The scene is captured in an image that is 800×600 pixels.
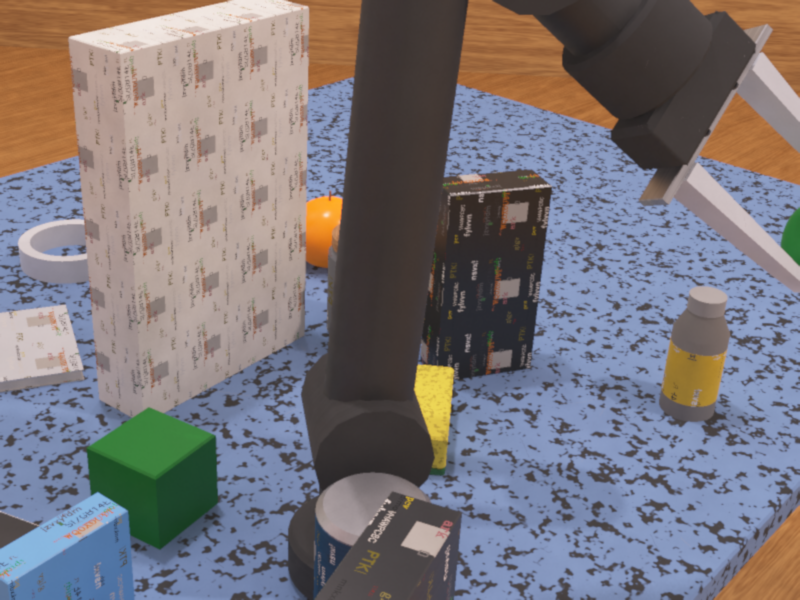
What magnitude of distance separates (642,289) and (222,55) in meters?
0.520

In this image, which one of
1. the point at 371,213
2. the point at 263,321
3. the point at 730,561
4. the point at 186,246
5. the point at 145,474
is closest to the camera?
the point at 371,213

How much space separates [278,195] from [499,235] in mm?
185

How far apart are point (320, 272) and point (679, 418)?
39.5 cm

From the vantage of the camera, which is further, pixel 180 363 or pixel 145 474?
pixel 180 363

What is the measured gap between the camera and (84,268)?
1.110 m

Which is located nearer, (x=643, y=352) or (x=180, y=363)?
(x=180, y=363)

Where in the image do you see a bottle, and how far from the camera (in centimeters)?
(696, 357), 92.3 centimeters

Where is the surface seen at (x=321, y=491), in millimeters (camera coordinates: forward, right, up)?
(731, -50, -122)

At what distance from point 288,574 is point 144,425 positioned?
0.477 ft

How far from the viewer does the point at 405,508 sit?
542mm

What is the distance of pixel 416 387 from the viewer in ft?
2.989

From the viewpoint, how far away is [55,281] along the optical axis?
3.638ft

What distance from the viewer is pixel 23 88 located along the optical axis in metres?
3.872

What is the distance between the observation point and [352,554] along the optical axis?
0.512 m

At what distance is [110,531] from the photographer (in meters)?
0.692

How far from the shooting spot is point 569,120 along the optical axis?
1.619 metres

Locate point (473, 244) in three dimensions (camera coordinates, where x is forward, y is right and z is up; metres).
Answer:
(0.931, 0.060, 0.045)
